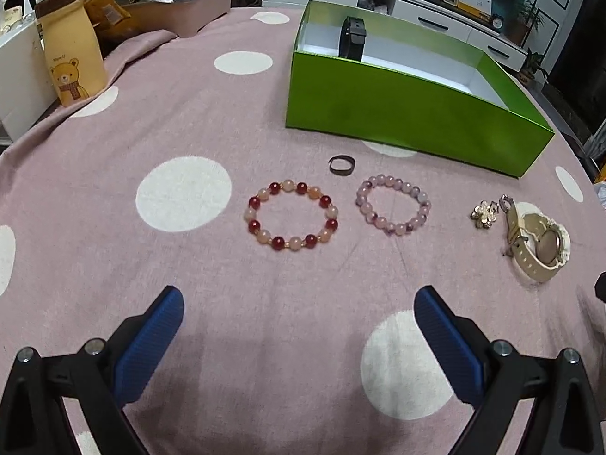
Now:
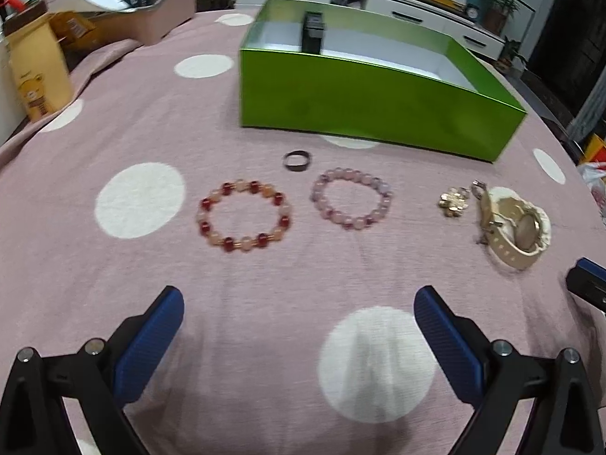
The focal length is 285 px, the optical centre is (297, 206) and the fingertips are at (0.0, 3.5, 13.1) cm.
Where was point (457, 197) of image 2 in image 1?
[488, 210]
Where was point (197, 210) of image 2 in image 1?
[245, 208]
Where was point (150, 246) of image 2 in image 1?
[196, 241]
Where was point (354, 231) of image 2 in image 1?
[395, 237]
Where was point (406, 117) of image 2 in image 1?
[443, 130]
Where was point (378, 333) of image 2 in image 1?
[414, 335]
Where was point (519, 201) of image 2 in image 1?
[542, 217]
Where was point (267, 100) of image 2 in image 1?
[312, 102]
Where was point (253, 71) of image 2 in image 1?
[299, 73]
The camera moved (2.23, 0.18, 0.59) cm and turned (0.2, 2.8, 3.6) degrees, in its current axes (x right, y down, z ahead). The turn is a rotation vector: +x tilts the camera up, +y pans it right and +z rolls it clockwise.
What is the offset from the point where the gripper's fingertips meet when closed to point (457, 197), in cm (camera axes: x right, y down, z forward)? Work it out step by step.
Match in image 1: (488, 210)
Lens distortion: too large to triangulate
Depth by eye ≈ 20.4 cm
Right of the camera ≈ 12.9 cm
Down from the camera ≈ -0.7 cm
Offset = (right, down, depth) - fingertips = (12.9, -0.7, 20.4) - (0.0, 3.5, 13.1) = (12.9, -4.2, 7.3) cm
If I closed now, would that point be between the fingertips? no
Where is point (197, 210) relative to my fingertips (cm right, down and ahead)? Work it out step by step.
Match in image 1: (245, 208)
Lens distortion: too large to triangulate
Depth by eye ≈ 18.3 cm
Right of the camera ≈ -6.7 cm
Down from the camera ≈ 0.3 cm
Offset = (right, down, depth) - fingertips = (-6.7, 0.3, 18.3) - (0.0, 3.5, 13.1) = (-6.7, -3.2, 5.2) cm
If I closed now, would that point be between the fingertips? no
